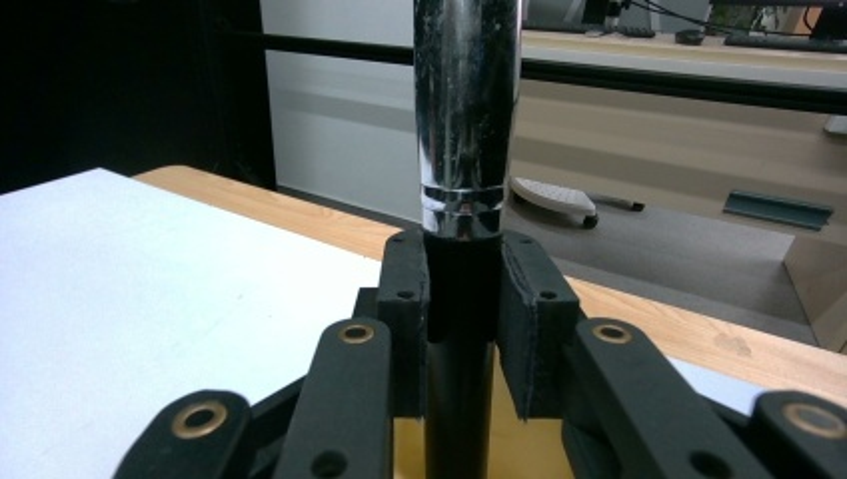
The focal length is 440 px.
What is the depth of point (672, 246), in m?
1.66
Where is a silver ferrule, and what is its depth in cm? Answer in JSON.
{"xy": [466, 28], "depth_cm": 7.3}
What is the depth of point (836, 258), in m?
1.24
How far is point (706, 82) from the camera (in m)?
0.80
